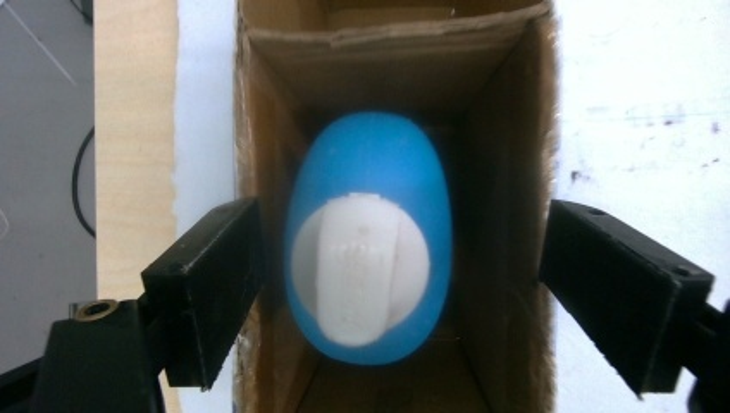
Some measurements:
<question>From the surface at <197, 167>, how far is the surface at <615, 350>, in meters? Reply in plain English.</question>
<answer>The distance of the surface at <197, 167> from the surface at <615, 350> is about 0.294 m.</answer>
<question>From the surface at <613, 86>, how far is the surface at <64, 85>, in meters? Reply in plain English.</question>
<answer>The distance of the surface at <613, 86> from the surface at <64, 85> is about 1.297 m.</answer>
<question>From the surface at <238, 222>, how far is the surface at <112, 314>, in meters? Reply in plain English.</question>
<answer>The distance of the surface at <238, 222> from the surface at <112, 314> is about 0.031 m.</answer>
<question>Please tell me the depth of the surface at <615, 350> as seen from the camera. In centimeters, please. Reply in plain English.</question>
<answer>From where the picture was taken, the surface at <615, 350> is about 7.6 cm away.</answer>
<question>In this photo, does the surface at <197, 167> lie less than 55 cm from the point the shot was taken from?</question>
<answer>yes</answer>
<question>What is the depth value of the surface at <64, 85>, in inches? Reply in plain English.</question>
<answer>Seen from the camera, the surface at <64, 85> lies at a depth of 40.6 in.</answer>
